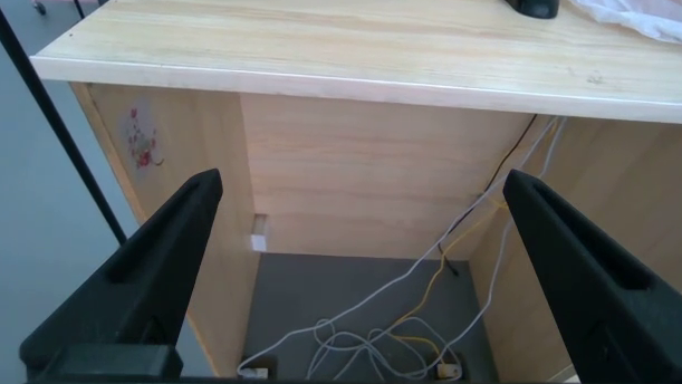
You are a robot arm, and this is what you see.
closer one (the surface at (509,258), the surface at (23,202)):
The surface at (509,258)
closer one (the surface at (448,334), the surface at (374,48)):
The surface at (374,48)
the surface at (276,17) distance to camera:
14.1 inches
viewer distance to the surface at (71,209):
52.8 inches
